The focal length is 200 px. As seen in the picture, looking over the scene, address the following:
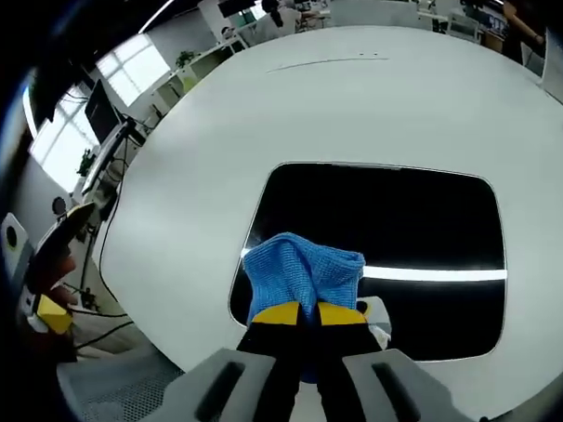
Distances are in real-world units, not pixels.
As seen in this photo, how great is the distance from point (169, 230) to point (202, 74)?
4.017 m

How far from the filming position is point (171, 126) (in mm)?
439

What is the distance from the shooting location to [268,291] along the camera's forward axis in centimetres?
11.5

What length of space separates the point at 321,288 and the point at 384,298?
0.165 feet

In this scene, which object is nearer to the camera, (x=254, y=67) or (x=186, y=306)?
(x=186, y=306)

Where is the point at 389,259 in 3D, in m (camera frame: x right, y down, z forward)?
(0.078, 0.035, 0.123)

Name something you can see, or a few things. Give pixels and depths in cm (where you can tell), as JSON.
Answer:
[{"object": "white table", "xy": [361, 102], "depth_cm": 22.4}, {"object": "dark rectangular mirror", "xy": [388, 241]}, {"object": "bunched blue cleaning cloth", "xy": [301, 273], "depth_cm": 10.7}]

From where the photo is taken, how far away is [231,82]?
1.437 feet

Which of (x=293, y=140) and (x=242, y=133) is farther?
(x=242, y=133)

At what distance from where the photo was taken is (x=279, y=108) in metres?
0.276

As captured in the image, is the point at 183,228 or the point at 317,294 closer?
the point at 317,294

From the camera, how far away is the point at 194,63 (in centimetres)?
272.0

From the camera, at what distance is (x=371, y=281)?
0.399 feet

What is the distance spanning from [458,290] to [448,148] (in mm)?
152

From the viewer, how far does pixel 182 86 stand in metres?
3.585

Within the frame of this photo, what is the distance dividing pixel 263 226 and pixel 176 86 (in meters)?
5.267

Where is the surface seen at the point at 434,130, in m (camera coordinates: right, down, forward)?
(0.178, -0.098, 0.165)

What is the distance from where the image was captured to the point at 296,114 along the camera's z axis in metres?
0.251
